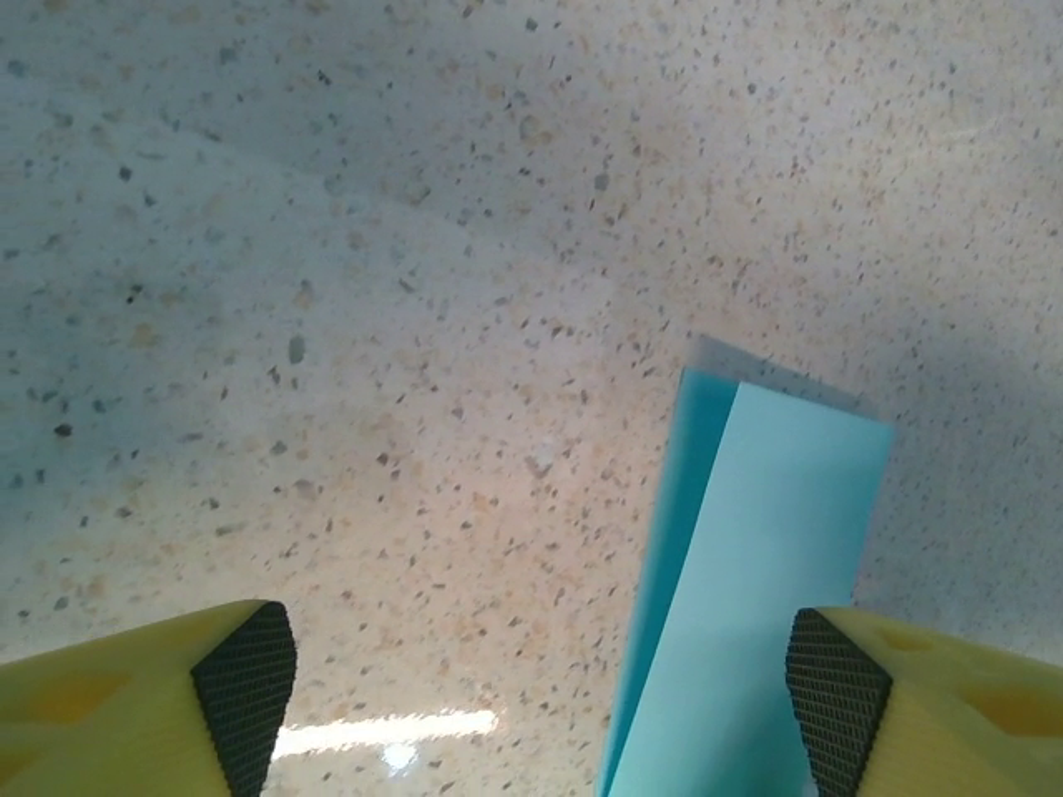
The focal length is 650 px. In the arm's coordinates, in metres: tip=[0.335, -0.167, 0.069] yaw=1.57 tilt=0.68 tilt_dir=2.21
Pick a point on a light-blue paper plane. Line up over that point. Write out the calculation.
Light-blue paper plane: at (773, 474)
Spot straight below the gripper: (395, 532)
Error right in the picture: about 0.126 m
Error up in the picture: about 0.000 m
Picture right, in the arm's axes = (cos(yaw), sin(yaw)) = (cos(1.57), sin(1.57)) = (0.001, 1.000)
Picture up, in the arm's axes = (-sin(yaw), cos(yaw)) = (-1.000, 0.001)
Move = error right * picture right + error up * picture up = 0.126 * (0.001, 1.000) + 0.000 * (-1.000, 0.001) = (0.000, 0.126) m
New position = tip + move = (0.335, -0.167) + (0.000, 0.126) = (0.335, -0.041) m
Distance to move = sqrt(0.000^2 + 0.126^2) = 0.126 m
Lined up to begin with (within 0.02 m)? 0.126 >= 0.02, so no
